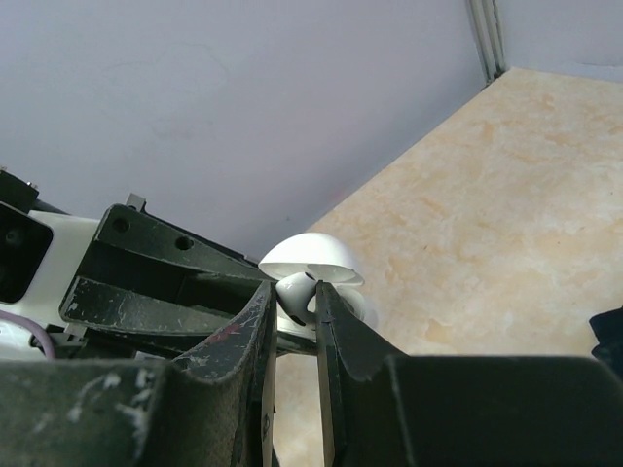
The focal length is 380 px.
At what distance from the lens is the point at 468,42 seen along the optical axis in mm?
733

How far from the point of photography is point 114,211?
0.624 ft

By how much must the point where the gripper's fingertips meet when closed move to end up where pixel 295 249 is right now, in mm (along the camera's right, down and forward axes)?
(-3, -15, 2)

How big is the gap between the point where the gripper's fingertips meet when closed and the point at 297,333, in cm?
2.6

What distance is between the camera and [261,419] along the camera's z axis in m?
0.09

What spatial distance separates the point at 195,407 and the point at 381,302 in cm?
49.5

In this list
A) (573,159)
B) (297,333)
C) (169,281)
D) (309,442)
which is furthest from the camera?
(573,159)

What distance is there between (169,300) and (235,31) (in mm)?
506

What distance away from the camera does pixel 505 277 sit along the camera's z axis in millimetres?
455

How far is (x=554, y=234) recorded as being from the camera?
458 millimetres

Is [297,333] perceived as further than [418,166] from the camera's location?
No

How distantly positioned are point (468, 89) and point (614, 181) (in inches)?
15.76

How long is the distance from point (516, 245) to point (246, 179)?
449mm

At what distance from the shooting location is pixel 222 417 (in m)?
0.05

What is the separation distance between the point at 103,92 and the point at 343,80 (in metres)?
0.39

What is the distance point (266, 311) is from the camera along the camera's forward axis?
11.1cm

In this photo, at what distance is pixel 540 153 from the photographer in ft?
1.80

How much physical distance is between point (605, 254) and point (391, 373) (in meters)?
0.49

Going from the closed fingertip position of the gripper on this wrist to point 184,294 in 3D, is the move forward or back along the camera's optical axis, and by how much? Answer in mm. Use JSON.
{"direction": "forward", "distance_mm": 60}

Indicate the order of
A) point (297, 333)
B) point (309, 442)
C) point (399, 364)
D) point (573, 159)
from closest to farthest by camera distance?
point (399, 364) → point (297, 333) → point (309, 442) → point (573, 159)

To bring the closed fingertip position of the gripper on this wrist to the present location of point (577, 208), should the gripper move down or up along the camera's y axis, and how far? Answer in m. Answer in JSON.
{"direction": "up", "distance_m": 0.055}

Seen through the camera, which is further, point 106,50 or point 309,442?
point 106,50

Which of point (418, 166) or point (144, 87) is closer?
point (144, 87)

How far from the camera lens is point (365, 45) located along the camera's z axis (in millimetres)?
660

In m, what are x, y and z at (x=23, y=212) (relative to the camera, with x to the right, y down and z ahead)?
(-0.140, -0.012, 0.183)

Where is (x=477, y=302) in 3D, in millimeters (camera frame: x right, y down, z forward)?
(198, 78, 452)

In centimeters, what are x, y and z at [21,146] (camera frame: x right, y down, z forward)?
(-41.3, -12.9, 53.7)
